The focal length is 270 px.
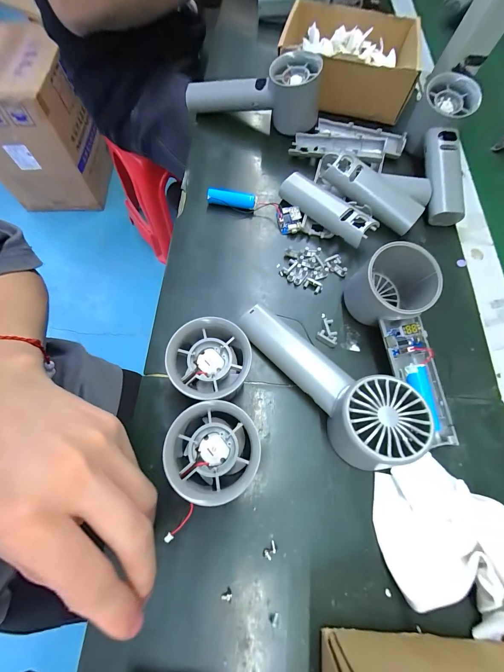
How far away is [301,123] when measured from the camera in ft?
1.137

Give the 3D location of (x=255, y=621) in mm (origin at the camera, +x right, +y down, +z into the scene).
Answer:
(2, 183, 174)

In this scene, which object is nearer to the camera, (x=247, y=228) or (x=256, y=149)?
(x=247, y=228)

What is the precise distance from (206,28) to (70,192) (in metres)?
0.802

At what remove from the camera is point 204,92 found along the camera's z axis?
342 mm

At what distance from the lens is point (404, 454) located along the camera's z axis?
0.159m

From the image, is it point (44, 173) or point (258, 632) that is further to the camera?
point (44, 173)

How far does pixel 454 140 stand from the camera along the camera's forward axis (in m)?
0.296

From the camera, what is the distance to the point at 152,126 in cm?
60.1

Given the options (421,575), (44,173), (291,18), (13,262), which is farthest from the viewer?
(44,173)

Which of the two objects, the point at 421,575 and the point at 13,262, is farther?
the point at 13,262

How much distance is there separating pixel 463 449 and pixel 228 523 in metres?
0.190

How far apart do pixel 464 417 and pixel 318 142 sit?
33.4 cm

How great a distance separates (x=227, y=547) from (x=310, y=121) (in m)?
0.457

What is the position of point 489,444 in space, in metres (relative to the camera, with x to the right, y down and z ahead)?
(0.191, 0.087, 0.218)

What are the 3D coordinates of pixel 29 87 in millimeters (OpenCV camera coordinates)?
(-686, -767, 835)

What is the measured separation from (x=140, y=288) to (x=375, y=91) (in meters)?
1.143

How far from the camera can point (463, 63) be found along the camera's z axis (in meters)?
0.328

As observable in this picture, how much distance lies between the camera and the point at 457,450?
0.214 metres

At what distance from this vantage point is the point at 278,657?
0.169 meters

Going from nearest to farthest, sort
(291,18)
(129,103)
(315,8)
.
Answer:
(291,18)
(315,8)
(129,103)

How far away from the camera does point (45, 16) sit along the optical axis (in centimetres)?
51.7

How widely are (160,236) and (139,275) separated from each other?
28.8 cm
